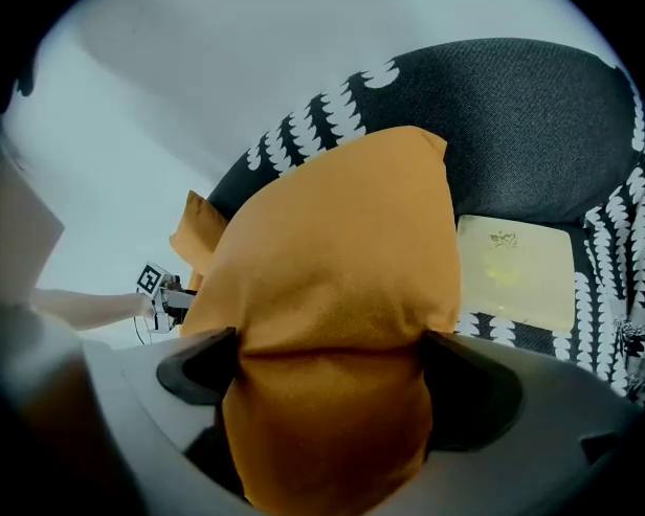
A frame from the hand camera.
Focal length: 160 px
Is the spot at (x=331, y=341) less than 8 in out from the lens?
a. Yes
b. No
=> a. Yes
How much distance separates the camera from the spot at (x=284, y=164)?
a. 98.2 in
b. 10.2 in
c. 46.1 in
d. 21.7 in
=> b. 10.2 in
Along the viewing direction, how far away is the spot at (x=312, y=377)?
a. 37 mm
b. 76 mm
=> b. 76 mm
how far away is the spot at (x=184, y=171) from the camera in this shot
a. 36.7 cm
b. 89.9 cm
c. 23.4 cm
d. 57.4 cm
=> a. 36.7 cm
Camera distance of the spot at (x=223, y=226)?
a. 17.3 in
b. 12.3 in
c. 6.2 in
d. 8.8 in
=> a. 17.3 in
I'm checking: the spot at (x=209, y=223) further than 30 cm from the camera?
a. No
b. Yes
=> b. Yes
